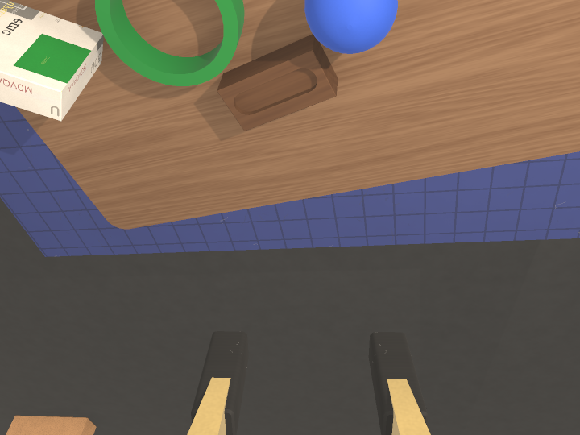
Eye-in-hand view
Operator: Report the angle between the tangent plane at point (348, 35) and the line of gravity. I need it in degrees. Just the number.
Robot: 80
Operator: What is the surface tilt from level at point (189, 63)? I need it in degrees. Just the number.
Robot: 90
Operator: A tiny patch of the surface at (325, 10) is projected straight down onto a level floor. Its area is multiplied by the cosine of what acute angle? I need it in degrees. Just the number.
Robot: 36
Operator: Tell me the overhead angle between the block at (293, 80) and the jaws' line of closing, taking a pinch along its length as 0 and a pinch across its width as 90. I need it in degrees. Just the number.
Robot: 26
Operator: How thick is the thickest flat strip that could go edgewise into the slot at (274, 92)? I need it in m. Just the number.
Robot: 0.020
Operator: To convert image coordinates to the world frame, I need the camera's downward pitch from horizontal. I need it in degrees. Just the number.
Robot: 44
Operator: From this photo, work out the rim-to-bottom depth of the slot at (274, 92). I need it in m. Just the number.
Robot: 0.004
